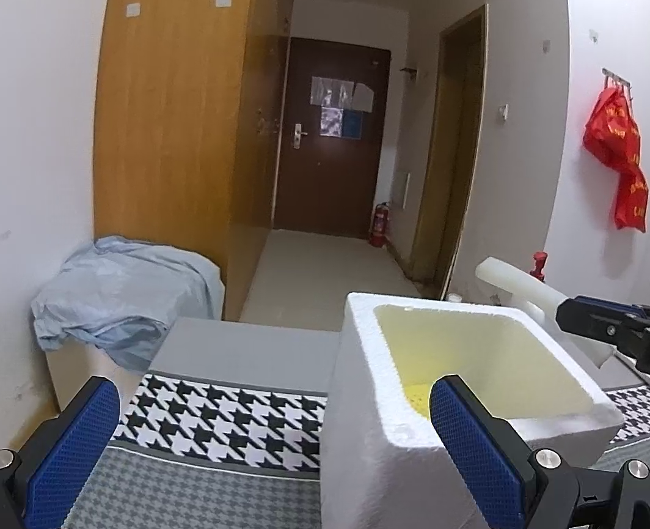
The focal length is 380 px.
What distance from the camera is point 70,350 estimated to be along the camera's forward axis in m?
0.942

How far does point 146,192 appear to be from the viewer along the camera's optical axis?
132.3 cm

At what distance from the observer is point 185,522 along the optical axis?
23.4cm

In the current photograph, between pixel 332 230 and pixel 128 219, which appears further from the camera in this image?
pixel 332 230

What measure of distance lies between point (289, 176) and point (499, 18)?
263.6 cm

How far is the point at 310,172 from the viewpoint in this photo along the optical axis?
3.822 m

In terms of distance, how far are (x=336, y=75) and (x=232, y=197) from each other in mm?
2723

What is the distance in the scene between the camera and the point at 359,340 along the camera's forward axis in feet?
0.805

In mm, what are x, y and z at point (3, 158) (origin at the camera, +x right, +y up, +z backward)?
(-877, 307, -730)

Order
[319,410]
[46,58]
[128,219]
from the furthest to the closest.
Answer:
[128,219] > [46,58] > [319,410]

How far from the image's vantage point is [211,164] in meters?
1.309

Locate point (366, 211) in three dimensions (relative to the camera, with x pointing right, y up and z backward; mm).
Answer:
(454, 565, -3993)

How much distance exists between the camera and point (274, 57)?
7.299 ft

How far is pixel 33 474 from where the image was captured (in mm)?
52

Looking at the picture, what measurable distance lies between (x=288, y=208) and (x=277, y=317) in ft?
6.487

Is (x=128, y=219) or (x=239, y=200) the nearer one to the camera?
(x=128, y=219)

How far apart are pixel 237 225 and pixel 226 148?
1.325ft

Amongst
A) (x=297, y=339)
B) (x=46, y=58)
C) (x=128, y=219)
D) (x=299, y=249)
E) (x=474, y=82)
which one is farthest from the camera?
(x=299, y=249)

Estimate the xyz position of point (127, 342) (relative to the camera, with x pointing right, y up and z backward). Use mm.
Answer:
(-565, -226, -962)

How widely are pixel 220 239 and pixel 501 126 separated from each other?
1524 millimetres

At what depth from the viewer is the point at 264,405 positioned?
0.396m

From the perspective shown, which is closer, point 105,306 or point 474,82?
point 105,306

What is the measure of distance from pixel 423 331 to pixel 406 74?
379.8 centimetres
